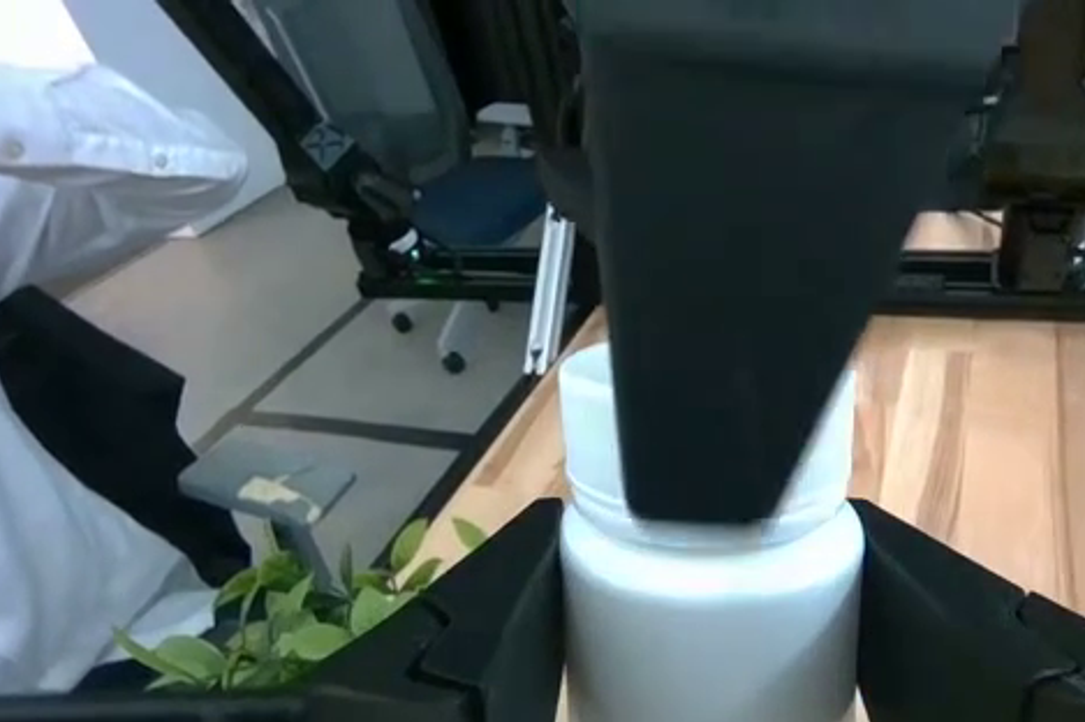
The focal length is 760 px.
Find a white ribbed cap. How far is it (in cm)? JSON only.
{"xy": [813, 501], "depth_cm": 8.1}
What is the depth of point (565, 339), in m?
0.648
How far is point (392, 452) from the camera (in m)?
1.961
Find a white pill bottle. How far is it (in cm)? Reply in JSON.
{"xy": [713, 609], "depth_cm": 7.8}
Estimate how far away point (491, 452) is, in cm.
54.1
